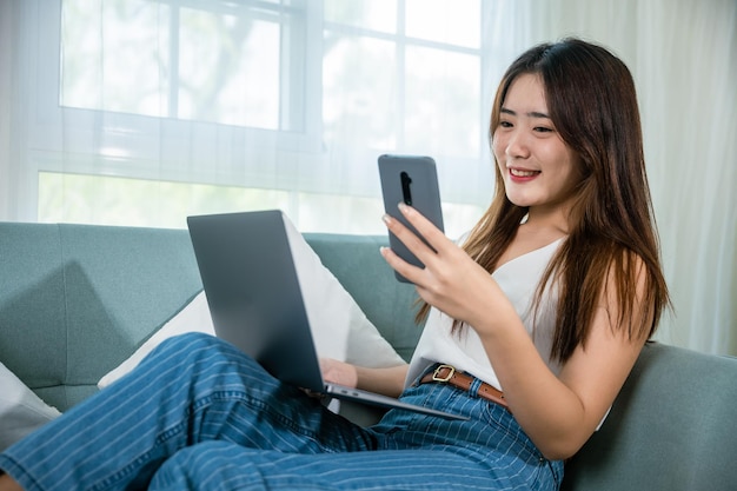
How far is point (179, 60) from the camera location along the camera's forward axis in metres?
2.24

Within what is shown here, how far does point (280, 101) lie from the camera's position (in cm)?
240

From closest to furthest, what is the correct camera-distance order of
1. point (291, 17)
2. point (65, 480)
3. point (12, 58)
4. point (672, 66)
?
point (65, 480)
point (12, 58)
point (291, 17)
point (672, 66)

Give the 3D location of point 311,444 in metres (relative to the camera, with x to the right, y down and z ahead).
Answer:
(-0.08, 0.29, 1.18)

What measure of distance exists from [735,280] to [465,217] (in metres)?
1.40

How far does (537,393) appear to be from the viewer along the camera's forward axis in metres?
1.07

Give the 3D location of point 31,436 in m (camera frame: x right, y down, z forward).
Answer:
(-0.42, 0.24, 1.00)

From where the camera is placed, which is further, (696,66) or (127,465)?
(696,66)

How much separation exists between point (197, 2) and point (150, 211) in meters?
0.59

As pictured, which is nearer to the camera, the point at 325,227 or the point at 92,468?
the point at 92,468

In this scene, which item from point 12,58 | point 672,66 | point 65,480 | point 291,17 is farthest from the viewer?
point 672,66

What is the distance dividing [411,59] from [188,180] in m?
0.87

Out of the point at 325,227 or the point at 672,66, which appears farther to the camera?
the point at 672,66

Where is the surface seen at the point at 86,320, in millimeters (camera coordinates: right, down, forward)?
(-586, 157, 1683)

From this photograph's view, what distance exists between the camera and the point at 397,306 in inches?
79.3

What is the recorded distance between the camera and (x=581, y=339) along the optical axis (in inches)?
47.8

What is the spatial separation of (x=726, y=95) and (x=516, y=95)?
92.4 inches

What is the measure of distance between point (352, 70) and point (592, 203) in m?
1.34

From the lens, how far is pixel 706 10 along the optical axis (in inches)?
132

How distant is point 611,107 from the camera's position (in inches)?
53.9

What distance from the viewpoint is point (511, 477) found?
120 cm

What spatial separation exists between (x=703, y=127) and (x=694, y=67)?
248mm

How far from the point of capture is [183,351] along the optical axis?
1.11 m
